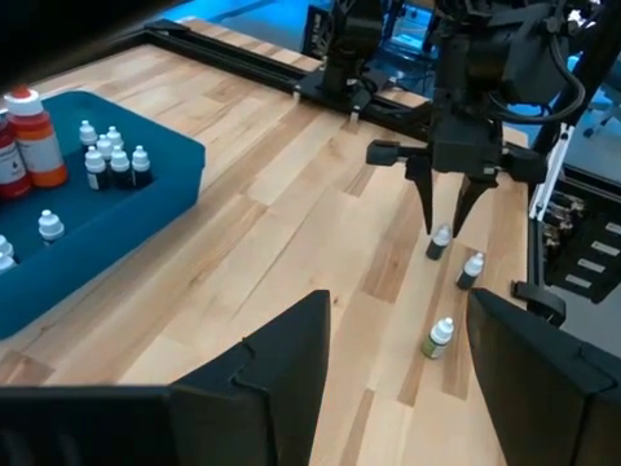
If a loop walks image rows from top to bottom, which of the white cap at pixel (52, 228) or the small bottle at pixel (440, 335) does it hit last?
The small bottle.
If you cut the photo vertically between the white cap at pixel (52, 228) and the small bottle at pixel (440, 335), would the small bottle at pixel (440, 335) be on the left-hand piece?
No.
Imagine wiping the image blank with a sideways stroke beginning at the left border. Does the white cap at pixel (52, 228) vanish ahead of the centre point?
Yes.
If this photo were rotated 90 degrees counterclockwise, would the small bottle at pixel (440, 335) end up nearer the top or bottom?
Top.
